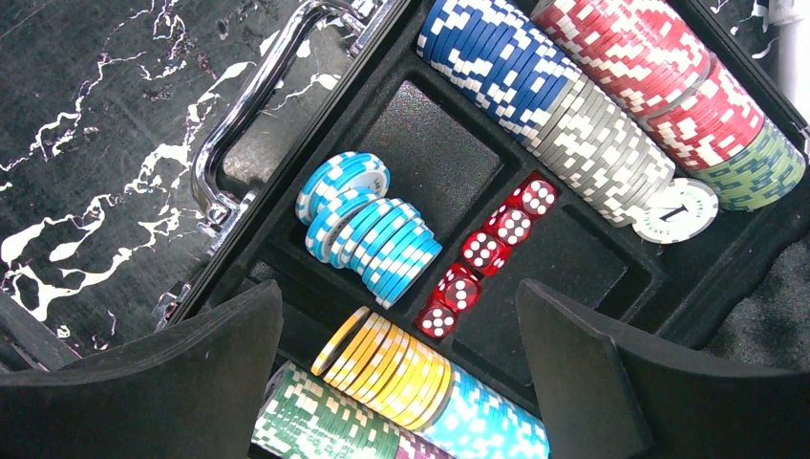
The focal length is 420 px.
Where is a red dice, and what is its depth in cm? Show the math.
Location: (484, 252)
Endpoints: (466, 240), (502, 265)
Size in pixels = √((502 − 466)² + (265 − 240)²) = 44 px
Physical size ≈ 2.2 cm
Distance = focal length × physical size ÷ size in pixels = 420 × 2.2 ÷ 44 = 21.0 cm
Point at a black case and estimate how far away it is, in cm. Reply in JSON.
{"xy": [394, 114], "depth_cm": 19.7}
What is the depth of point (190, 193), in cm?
20.1
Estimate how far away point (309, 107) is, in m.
0.199
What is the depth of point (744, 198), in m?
0.199
